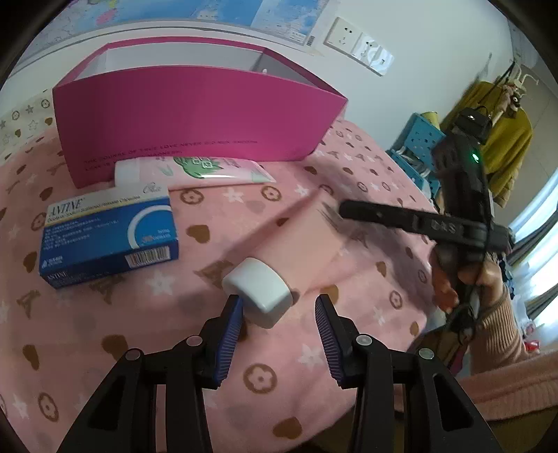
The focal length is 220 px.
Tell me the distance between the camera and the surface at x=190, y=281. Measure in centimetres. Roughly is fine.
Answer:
14 centimetres
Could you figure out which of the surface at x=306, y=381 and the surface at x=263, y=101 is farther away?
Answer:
The surface at x=263, y=101
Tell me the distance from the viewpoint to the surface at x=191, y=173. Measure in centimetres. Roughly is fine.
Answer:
16 centimetres
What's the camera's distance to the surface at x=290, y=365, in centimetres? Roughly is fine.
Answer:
13 centimetres
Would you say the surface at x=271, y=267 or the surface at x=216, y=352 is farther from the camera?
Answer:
The surface at x=271, y=267
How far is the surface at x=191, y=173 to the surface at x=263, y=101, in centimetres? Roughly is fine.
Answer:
9 centimetres
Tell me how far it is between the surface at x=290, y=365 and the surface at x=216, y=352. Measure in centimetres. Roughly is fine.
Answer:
7 centimetres
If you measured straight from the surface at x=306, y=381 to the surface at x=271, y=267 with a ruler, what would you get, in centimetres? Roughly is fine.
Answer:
8 centimetres
